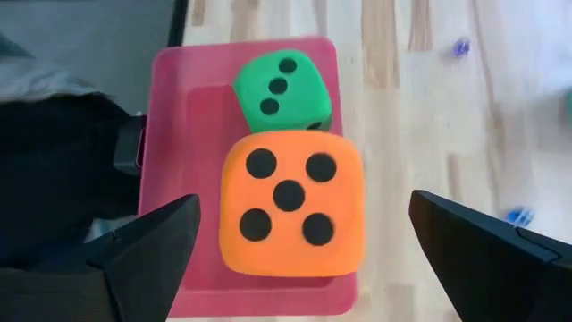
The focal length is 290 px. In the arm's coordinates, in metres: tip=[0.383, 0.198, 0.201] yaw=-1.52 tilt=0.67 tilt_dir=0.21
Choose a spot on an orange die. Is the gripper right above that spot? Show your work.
Orange die: pixel (290, 203)
Where the gripper would land: (316, 220)
Offset right in the picture ≈ -0.013 m
Offset up in the picture ≈ 0.010 m
Picture right, in the arm's axes = (cos(yaw), sin(yaw)) = (cos(-1.52), sin(-1.52)) = (0.051, -0.999)
Picture up, in the arm's axes = (-sin(yaw), cos(yaw)) = (0.999, 0.051)
Move = offset right × picture right + offset up × picture up = -0.013 × (0.051, -0.999) + 0.010 × (0.999, 0.051) = (0.009, 0.013) m
Target = tip + move = (0.383, 0.198) + (0.009, 0.013) = (0.392, 0.211) m
Length of the move = √(0.009² + 0.013²) = 0.016 m
Lined up (within 0.02 m)? 0.016 < 0.02, so yes
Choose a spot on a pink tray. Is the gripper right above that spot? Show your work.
Pink tray: pixel (191, 106)
Where the gripper would land: (316, 220)
Offset right in the picture ≈ -0.148 m
Offset up in the picture ≈ 0.151 m
Picture right, in the arm's axes = (cos(yaw), sin(yaw)) = (cos(-1.52), sin(-1.52)) = (0.051, -0.999)
Picture up, in the arm's axes = (-sin(yaw), cos(yaw)) = (0.999, 0.051)
Move = offset right × picture right + offset up × picture up = -0.148 × (0.051, -0.999) + 0.151 × (0.999, 0.051) = (0.143, 0.156) m
Target = tip + move = (0.383, 0.198) + (0.143, 0.156) = (0.526, 0.354) m
Length of the move = √(0.143² + 0.156²) = 0.212 m
Lined up (within 0.02 m)? 0.212 ≥ 0.02, so no
